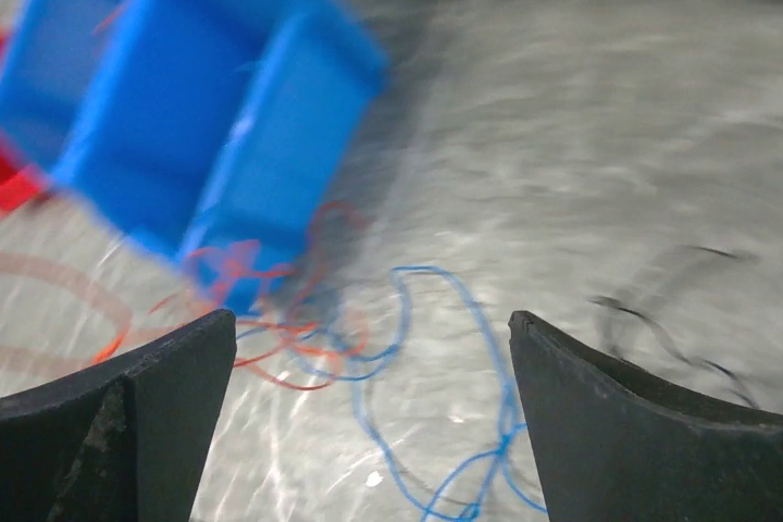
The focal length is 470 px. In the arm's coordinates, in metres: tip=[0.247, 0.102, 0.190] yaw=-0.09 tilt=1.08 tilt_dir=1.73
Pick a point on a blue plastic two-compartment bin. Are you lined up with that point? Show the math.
Blue plastic two-compartment bin: at (182, 114)
Spot straight below the gripper: (499, 325)
Error right in the image ≈ -0.244 m
Error up in the image ≈ 0.176 m
Image right, in the arm's axes = (cos(yaw), sin(yaw)) = (cos(-0.09), sin(-0.09)) = (0.996, -0.090)
Image up, in the arm's axes = (-sin(yaw), cos(yaw)) = (0.090, 0.996)
Move = error right × image right + error up × image up = -0.244 × (0.996, -0.090) + 0.176 × (0.090, 0.996) = (-0.227, 0.197) m
Target = tip + move = (0.247, 0.102) + (-0.227, 0.197) = (0.020, 0.299) m
Distance to move = √((-0.227)² + 0.197²) = 0.301 m
Lined up (within 0.02 m)? 0.301 ≥ 0.02, so no
